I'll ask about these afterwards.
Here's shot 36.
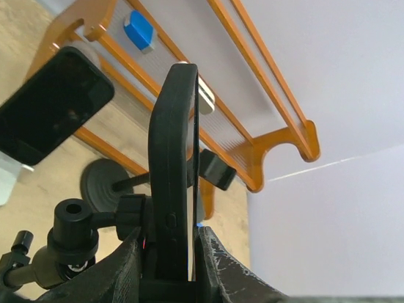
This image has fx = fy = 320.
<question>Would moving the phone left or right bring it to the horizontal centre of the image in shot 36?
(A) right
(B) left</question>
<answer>(A) right</answer>
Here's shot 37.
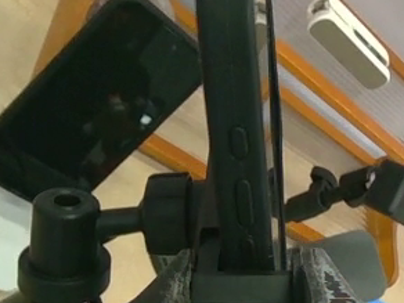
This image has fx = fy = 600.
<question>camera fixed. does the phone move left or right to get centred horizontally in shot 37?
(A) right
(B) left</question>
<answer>(A) right</answer>
